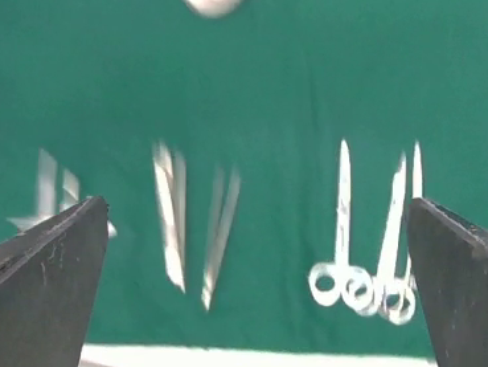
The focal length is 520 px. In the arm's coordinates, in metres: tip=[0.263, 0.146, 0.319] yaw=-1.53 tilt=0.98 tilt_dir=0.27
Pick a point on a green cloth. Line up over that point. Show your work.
Green cloth: pixel (377, 40)
Going straight down, the gripper lands at: (374, 192)
Gap right in the picture ≈ 0.004 m
Gap up in the picture ≈ 0.134 m
Picture right, in the arm's axes = (cos(yaw), sin(yaw)) = (cos(-1.53), sin(-1.53)) = (0.041, -0.999)
Picture up, in the arm's axes = (-sin(yaw), cos(yaw)) = (0.999, 0.041)
Move = gap right · picture right + gap up · picture up = 0.004 · (0.041, -0.999) + 0.134 · (0.999, 0.041) = (0.134, 0.001) m
New position = tip + move = (0.263, 0.146) + (0.134, 0.001) = (0.397, 0.147) m
Length of the move = √(0.134² + 0.001²) = 0.134 m
Lined up before moving (within 0.02 m)? 0.134 ≥ 0.02, so no
